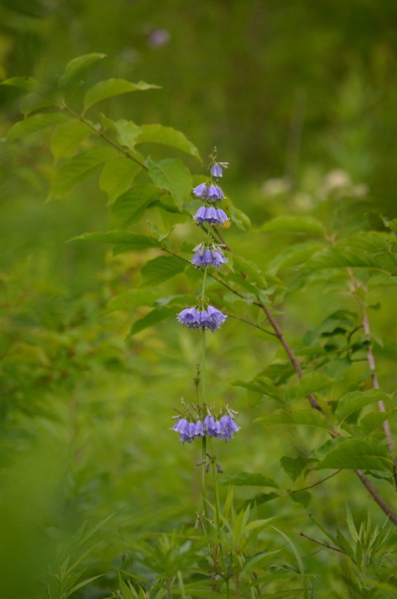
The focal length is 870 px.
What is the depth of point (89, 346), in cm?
104.2
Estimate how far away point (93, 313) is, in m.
1.038
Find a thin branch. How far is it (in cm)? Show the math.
Pixel: (372, 361)
Endpoints: (351, 268), (392, 452)
Size in the image = sqrt((392 - 351)^2 + (452 - 268)^2) = 189 px
Real size: about 19.5 cm
Depth = focal length * real size / size in the image = 870 * 19.5 / 189 = 89.8 cm
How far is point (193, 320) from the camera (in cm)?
75.9
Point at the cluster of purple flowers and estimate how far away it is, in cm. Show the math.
Pixel: (206, 428)
Endpoints: (173, 430), (239, 426)
Size in the image = sqrt((239 - 173)^2 + (430 - 426)^2) = 66 px
Real size: about 5.7 cm
Depth = focal length * real size / size in the image = 870 * 5.7 / 66 = 75.1 cm
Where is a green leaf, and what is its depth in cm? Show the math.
Pixel: (121, 239)
Endpoints: (70, 240), (160, 243)
Size in the image = sqrt((160 - 70)^2 + (243 - 240)^2) = 90 px
Real size: about 8.3 cm
Depth = focal length * real size / size in the image = 870 * 8.3 / 90 = 80.2 cm
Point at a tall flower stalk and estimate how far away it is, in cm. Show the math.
Pixel: (206, 320)
Endpoints: (206, 519), (216, 152)
Size in the image = sqrt((216 - 206)^2 + (519 - 152)^2) = 367 px
Real size: about 32.1 cm
Depth = focal length * real size / size in the image = 870 * 32.1 / 367 = 76.1 cm
